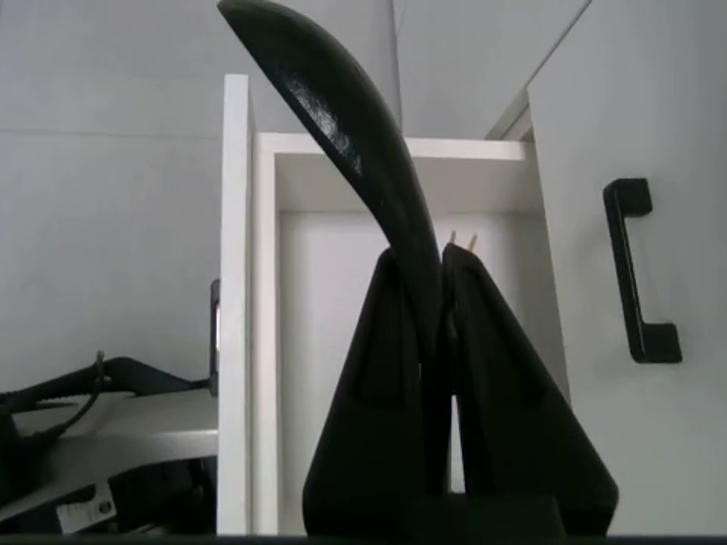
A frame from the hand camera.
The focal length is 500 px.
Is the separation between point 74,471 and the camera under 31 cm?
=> Nope
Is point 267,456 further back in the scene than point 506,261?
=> Nope
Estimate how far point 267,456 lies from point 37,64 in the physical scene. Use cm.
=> 122.9 cm
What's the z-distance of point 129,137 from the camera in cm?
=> 107.3 cm
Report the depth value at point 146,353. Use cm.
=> 100.0 cm
